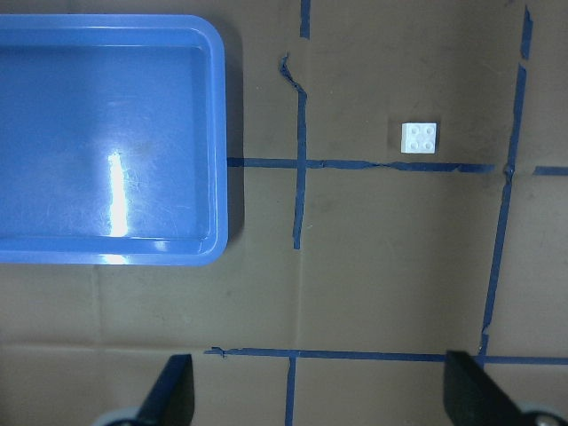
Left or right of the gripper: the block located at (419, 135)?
Pretty sure it's right.

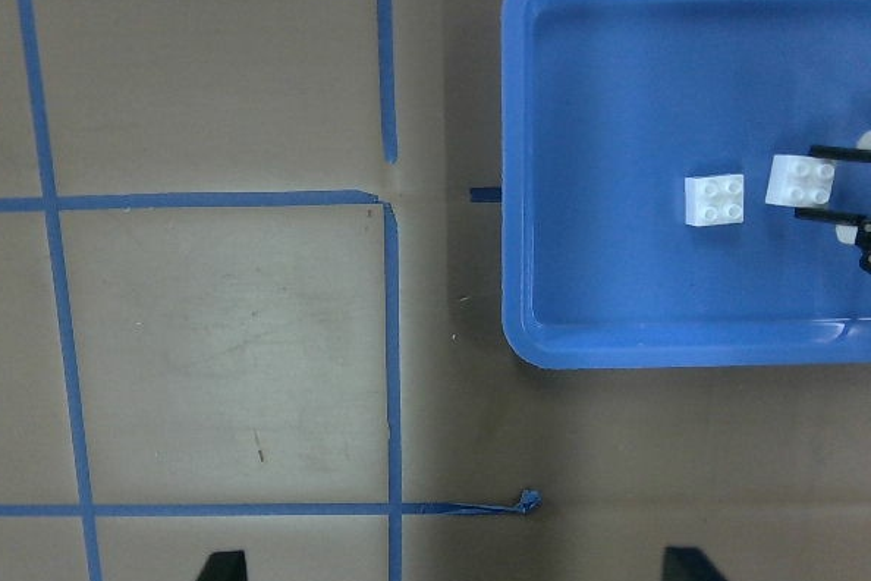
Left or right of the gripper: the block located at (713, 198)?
Pretty sure it's right.

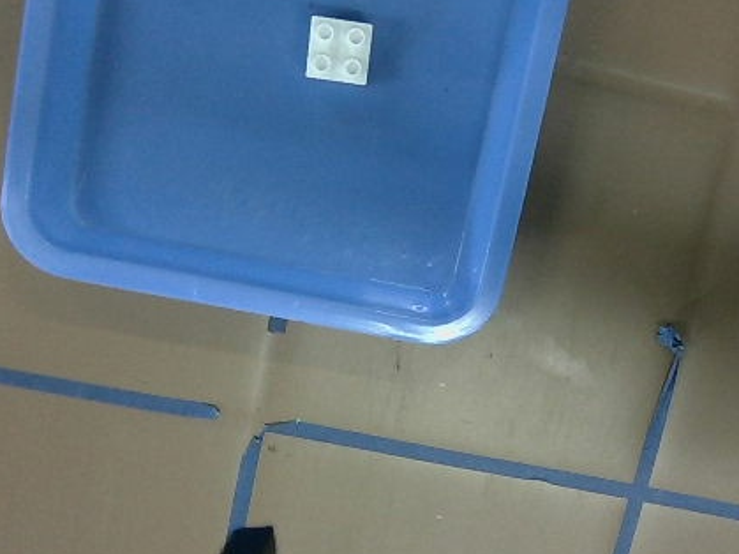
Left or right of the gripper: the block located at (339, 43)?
Pretty sure it's left.

